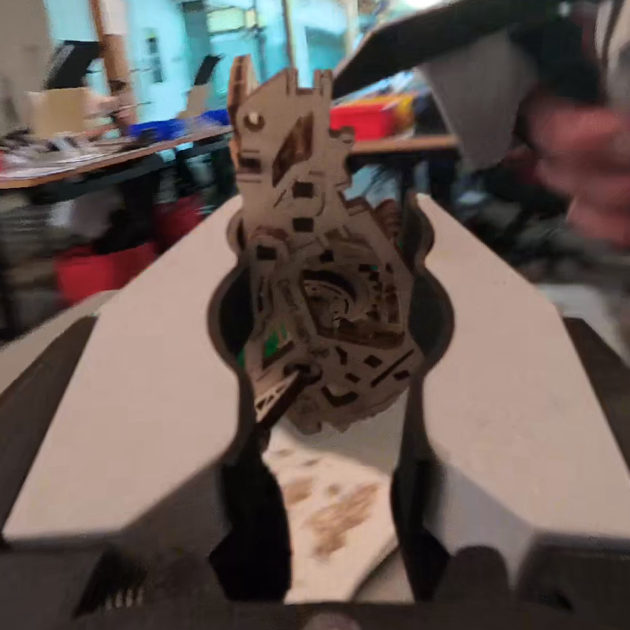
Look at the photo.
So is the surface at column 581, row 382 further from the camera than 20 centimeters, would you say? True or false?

False

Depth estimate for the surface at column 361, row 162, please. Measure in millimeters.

Its depth is about 2593 millimeters.

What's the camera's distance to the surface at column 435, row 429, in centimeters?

It's 7.5 centimeters away.

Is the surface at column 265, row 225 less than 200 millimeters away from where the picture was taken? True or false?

True

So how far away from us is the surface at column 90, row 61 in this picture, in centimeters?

It's roughly 260.2 centimeters from the lens.

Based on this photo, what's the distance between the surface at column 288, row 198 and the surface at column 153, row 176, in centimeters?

Straight line: 370.3 centimeters.

